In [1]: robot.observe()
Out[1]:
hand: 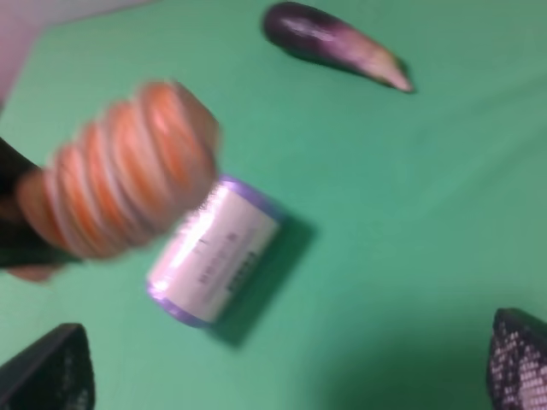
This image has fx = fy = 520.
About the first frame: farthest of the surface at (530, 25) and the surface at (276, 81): the surface at (276, 81)
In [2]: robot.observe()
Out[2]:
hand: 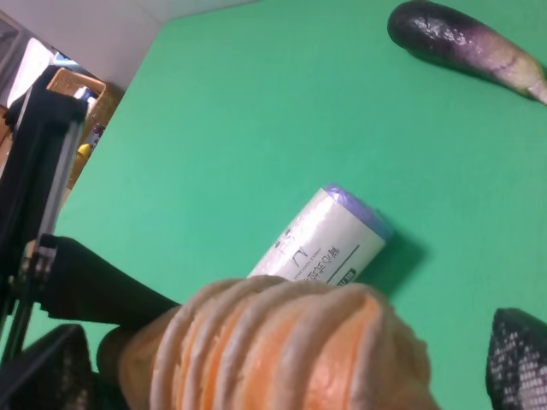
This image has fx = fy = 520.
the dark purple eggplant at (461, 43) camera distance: 16.4 inches
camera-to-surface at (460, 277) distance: 14.3 inches
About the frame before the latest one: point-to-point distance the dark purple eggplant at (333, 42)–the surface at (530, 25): 6.0 inches
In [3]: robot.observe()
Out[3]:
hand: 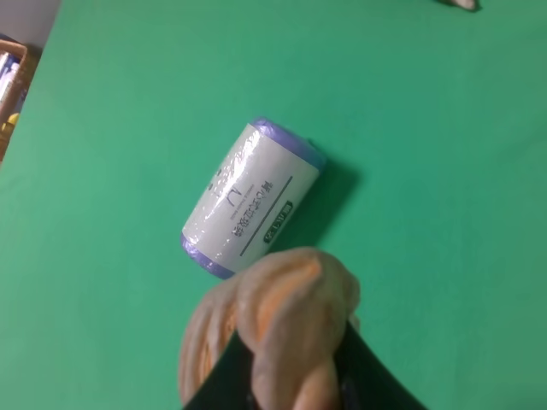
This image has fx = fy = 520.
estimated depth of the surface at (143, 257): 19.5 inches
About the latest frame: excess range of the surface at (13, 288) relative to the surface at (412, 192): 10.5 inches
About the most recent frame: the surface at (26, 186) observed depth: 26.8 inches
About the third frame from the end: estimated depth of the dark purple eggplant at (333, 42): 17.9 inches
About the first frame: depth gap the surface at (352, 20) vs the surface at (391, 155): 3.3 inches
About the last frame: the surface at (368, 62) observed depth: 16.1 inches
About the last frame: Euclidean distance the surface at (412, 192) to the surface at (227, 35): 10.9 inches
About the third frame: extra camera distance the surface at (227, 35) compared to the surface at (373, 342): 7.5 inches
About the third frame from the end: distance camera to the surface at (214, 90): 22.0 inches
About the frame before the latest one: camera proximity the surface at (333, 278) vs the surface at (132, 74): the surface at (333, 278)
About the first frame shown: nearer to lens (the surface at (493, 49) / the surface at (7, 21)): the surface at (493, 49)
